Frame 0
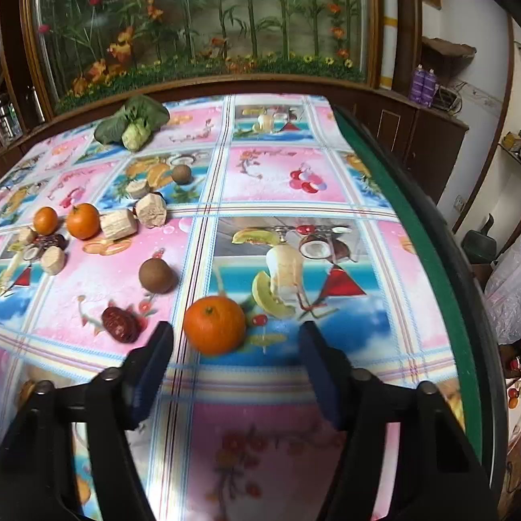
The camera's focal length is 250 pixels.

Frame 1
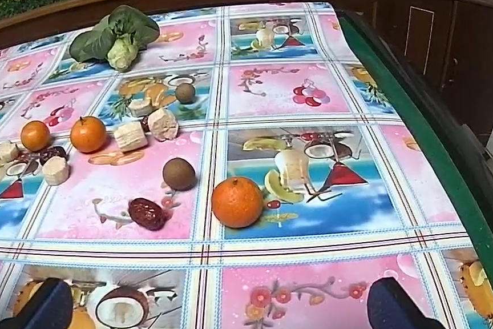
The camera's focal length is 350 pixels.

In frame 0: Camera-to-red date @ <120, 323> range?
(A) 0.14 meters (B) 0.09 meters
(A) 0.14 meters

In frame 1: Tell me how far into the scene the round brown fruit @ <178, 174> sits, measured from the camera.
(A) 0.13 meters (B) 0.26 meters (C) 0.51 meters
(B) 0.26 meters

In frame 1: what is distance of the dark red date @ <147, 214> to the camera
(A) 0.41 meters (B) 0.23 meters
(B) 0.23 meters

